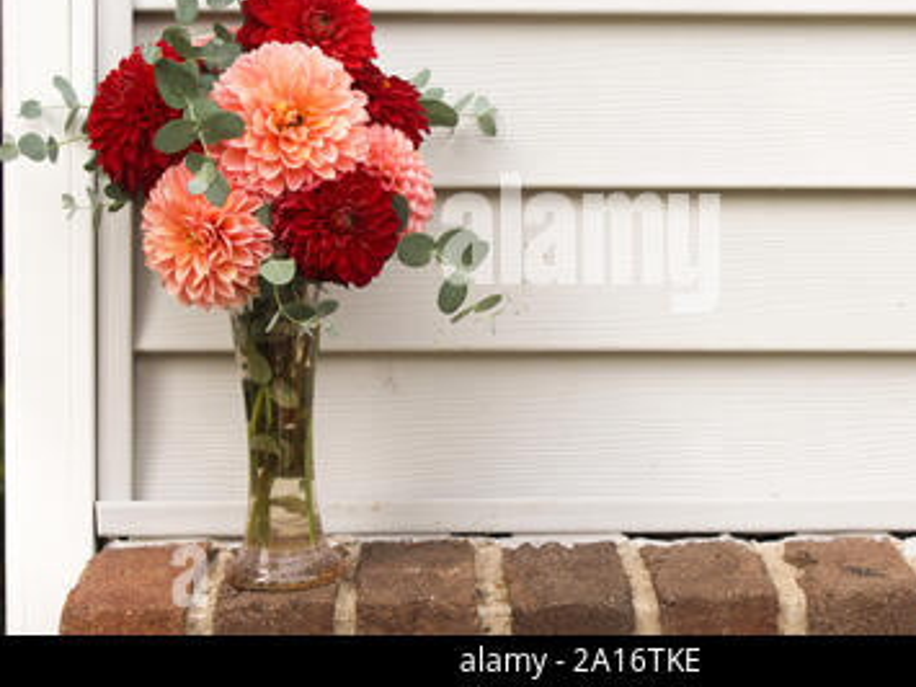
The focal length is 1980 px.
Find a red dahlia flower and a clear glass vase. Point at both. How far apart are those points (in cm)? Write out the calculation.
Red dahlia flower: at (130, 125), depth ≈ 126.9 cm
Clear glass vase: at (279, 448), depth ≈ 131.1 cm
Difference across the image ≈ 22.8 cm
Depth difference = 131.1 - 126.9 = 4.2 cm
Distance = sqrt(difference across the image^2 + depth difference^2) = sqrt(22.8^2 + 4.2^2) = 23.2 cm
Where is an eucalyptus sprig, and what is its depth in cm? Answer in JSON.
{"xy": [452, 267], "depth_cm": 141.1}
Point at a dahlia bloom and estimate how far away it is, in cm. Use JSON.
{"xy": [290, 120], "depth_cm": 124.1}
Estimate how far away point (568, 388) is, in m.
1.45
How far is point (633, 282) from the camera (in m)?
1.44
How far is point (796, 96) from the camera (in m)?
1.44
